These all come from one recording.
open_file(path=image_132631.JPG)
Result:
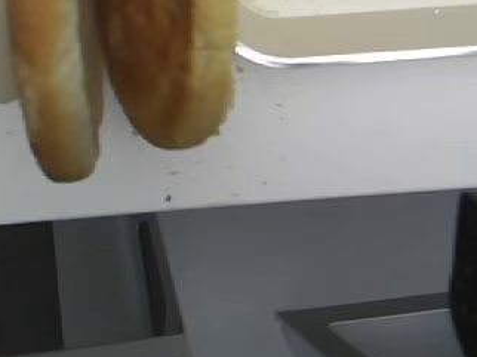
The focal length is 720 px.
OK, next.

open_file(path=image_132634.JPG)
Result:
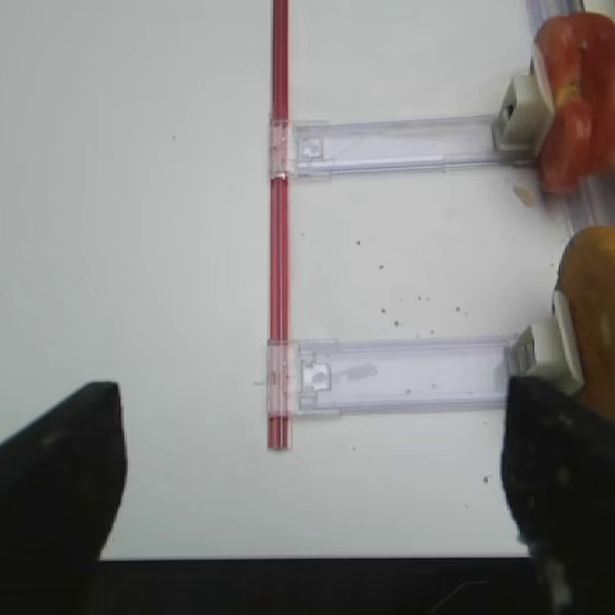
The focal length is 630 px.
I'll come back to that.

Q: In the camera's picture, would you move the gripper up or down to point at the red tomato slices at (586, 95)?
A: Up
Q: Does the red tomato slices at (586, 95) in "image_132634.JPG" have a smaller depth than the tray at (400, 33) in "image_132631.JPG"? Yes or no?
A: No
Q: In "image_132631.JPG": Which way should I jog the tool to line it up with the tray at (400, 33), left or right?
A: Right
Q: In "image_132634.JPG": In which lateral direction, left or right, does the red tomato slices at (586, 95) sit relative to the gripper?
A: Right
